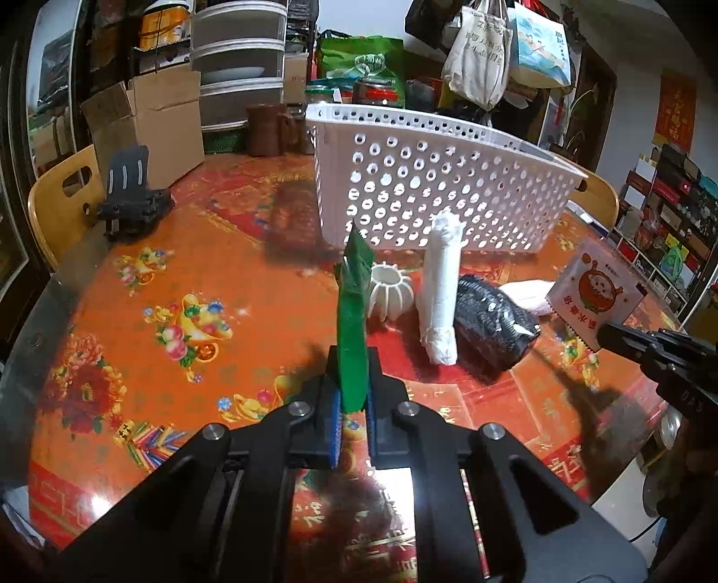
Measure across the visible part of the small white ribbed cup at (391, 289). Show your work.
Real size ≈ 3.9 cm
Opposite edges: (389, 321), (394, 265)
Size in the image = √((394 - 389)² + (321 - 265)²) = 56 px
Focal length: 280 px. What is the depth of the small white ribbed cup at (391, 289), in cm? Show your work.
Distance = focal length × real size / size in the image = 280 × 3.9 / 56 = 19.5 cm
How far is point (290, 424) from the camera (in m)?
0.07
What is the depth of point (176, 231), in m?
0.28
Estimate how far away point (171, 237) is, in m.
0.27
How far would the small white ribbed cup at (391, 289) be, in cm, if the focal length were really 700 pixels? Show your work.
Distance = focal length × real size / size in the image = 700 × 3.9 / 56 = 48.8 cm
